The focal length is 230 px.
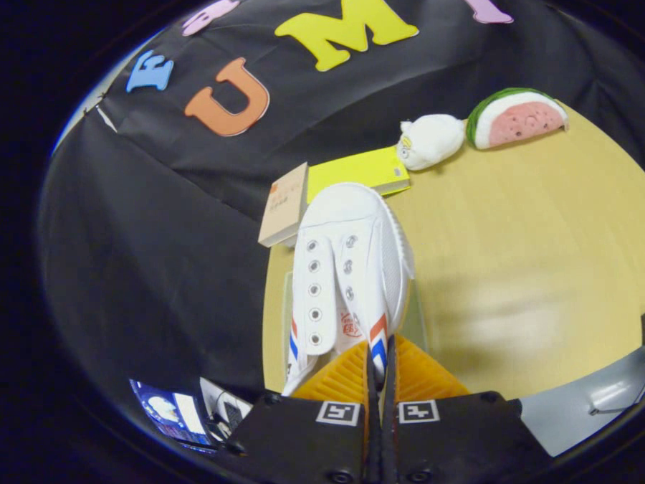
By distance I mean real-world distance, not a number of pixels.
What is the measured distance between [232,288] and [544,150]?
1.586 feet

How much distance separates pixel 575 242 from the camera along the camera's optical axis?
78 millimetres

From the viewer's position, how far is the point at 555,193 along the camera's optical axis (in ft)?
0.321

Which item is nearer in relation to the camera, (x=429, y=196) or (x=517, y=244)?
(x=517, y=244)

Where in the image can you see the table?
[533, 267]

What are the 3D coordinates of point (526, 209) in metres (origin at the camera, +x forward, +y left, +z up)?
(0.114, -0.141, 0.029)

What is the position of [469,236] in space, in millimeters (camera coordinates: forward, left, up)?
(139, -103, 4)

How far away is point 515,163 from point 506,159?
11mm

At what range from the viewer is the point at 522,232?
110 mm

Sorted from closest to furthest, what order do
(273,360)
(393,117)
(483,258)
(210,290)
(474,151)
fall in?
(483,258) → (474,151) → (273,360) → (393,117) → (210,290)

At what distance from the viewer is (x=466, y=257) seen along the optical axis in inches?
5.30

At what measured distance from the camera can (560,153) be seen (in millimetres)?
99

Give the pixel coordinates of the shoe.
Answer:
(347, 267)

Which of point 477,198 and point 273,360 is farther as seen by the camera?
point 273,360

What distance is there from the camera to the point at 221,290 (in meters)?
0.391

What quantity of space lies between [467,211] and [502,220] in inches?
1.19

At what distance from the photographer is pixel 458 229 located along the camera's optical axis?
0.149 metres

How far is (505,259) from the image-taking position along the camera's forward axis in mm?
113
